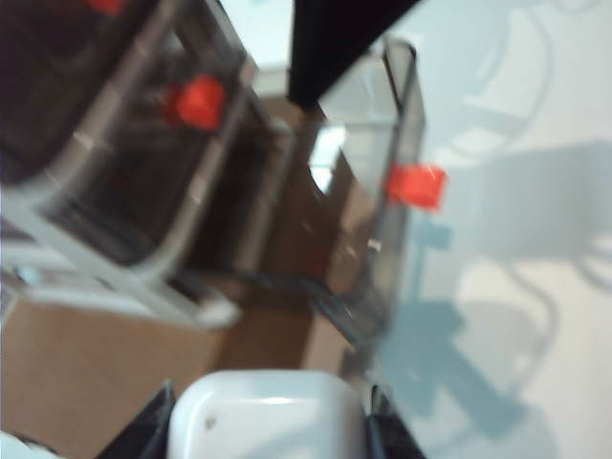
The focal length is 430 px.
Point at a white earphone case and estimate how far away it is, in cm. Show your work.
Position in the image: (268, 422)
Edge pixels: (171, 414), (363, 414)
Size in the image = 363 - 171 = 192 px
Actual size ~ 3.8 cm
Distance = focal length * actual size / size in the image = 430 * 3.8 / 192 = 8.5 cm
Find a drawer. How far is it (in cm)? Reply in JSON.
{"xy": [125, 181], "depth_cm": 16.8}
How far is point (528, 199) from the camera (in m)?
0.291
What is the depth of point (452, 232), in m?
0.299
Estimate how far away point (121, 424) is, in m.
0.208
